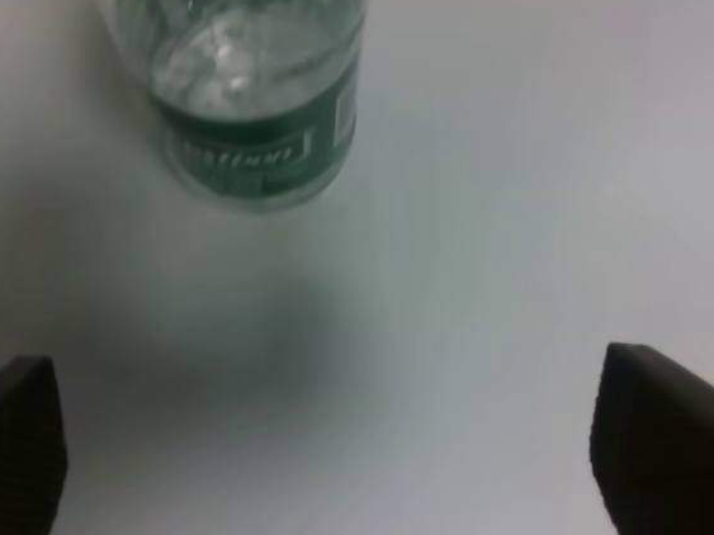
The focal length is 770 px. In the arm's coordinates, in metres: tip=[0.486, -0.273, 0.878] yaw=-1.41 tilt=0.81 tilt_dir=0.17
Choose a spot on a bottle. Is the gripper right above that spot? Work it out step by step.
Bottle: at (251, 67)
Spot straight below the gripper: (309, 490)
Gap right in the image: about -0.014 m
Gap up in the image: about 0.075 m
Image right, in the arm's axes = (cos(yaw), sin(yaw)) = (cos(-1.41), sin(-1.41)) = (0.160, -0.987)
Image up, in the arm's axes = (-sin(yaw), cos(yaw)) = (0.987, 0.160)
Move = gap right * image right + gap up * image up = -0.014 * (0.160, -0.987) + 0.075 * (0.987, 0.160) = (0.072, 0.026) m
Goal = tip + move = (0.486, -0.273) + (0.072, 0.026) = (0.558, -0.247) m
Length of the move = sqrt(0.072^2 + 0.026^2) = 0.077 m
Lined up (within 0.02 m)? 0.077 >= 0.02, so no
